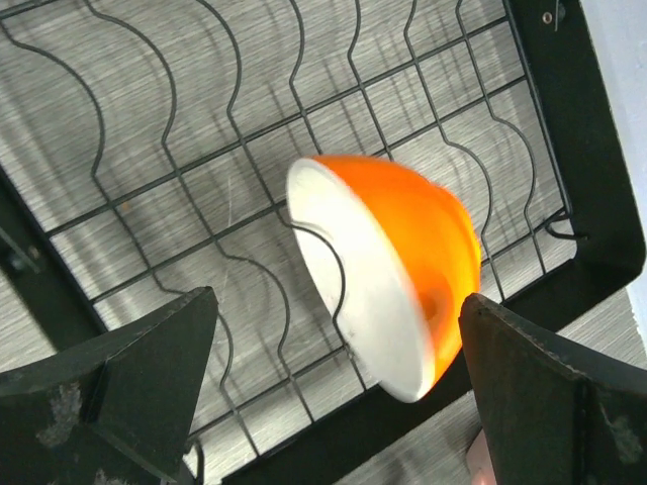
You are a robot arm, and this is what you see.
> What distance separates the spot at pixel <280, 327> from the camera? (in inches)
Around 10.4 inches.
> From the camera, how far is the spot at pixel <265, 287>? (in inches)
Around 10.2 inches.
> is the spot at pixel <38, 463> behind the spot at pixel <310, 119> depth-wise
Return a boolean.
False
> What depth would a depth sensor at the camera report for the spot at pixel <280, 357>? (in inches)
Around 10.4 inches.
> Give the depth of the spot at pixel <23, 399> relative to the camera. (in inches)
Around 2.5 inches.
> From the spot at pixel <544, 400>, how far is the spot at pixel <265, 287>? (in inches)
Around 7.5 inches.
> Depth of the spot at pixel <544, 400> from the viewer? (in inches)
Around 3.3 inches.
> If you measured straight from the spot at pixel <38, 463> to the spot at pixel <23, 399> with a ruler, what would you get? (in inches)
Around 0.4 inches.
